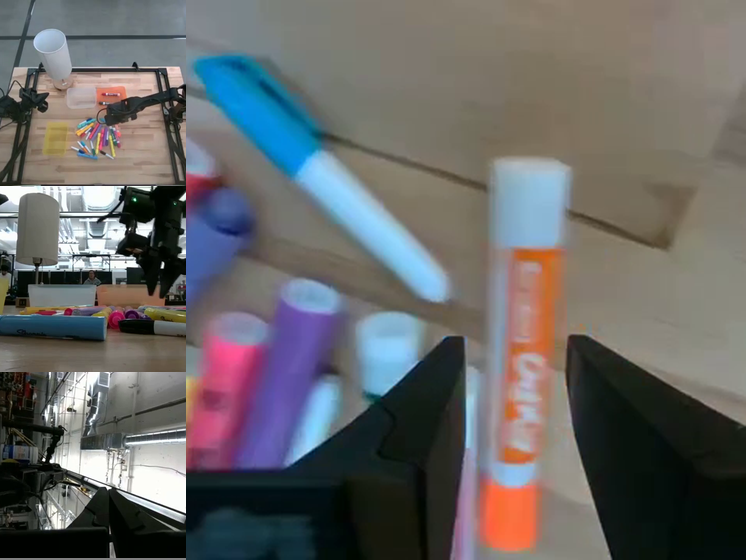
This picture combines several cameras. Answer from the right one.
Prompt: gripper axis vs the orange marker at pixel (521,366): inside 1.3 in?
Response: Yes.

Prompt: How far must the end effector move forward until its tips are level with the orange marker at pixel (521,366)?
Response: 2.4 cm.

